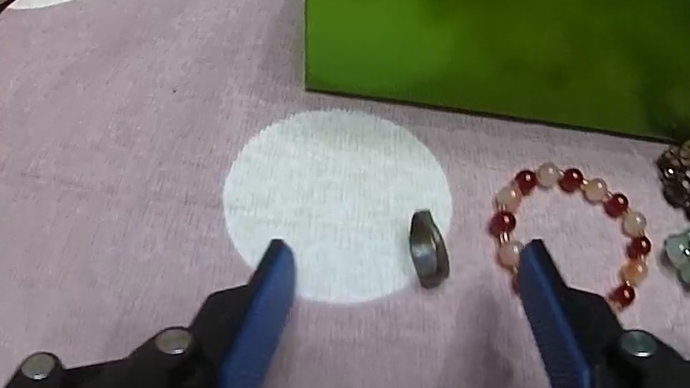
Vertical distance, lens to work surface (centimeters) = 13.4
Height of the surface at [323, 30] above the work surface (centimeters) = 3.0
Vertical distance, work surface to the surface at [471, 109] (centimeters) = 0.0
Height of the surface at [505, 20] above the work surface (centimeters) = 4.6
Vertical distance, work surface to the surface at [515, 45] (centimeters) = 3.7
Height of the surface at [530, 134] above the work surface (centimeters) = 0.0
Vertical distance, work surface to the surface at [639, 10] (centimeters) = 6.1
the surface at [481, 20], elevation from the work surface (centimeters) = 4.4
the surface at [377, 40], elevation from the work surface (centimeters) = 2.9
